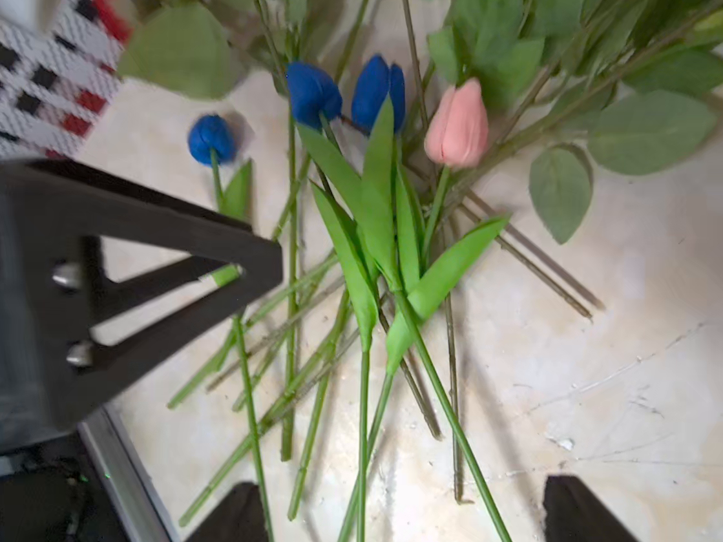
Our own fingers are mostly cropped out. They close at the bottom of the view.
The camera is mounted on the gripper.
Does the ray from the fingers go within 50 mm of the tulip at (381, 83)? Nope
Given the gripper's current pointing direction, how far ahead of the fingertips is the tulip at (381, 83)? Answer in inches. 9.0 in
